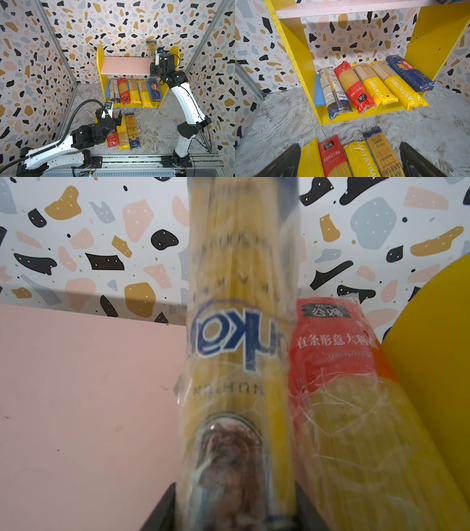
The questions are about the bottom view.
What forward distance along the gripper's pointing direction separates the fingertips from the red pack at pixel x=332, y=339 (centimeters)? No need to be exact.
11

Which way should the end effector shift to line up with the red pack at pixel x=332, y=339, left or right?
right

